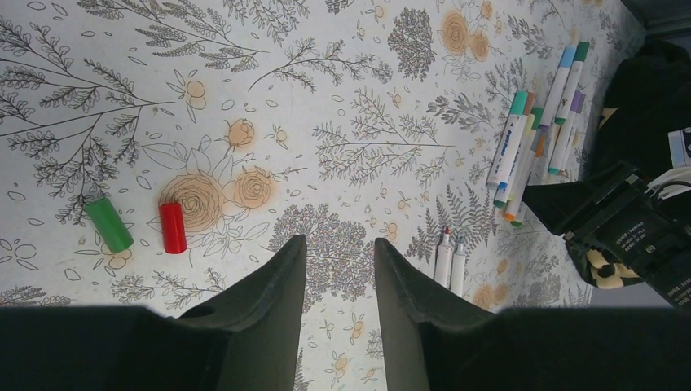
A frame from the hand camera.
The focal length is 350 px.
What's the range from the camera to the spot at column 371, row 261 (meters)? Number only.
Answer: 0.321
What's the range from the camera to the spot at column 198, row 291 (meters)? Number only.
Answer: 0.235
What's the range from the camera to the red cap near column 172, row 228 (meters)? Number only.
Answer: 0.212
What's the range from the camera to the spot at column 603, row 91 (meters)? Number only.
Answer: 0.553
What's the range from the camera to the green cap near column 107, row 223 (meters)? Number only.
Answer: 0.192
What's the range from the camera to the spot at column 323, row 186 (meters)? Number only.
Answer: 0.279
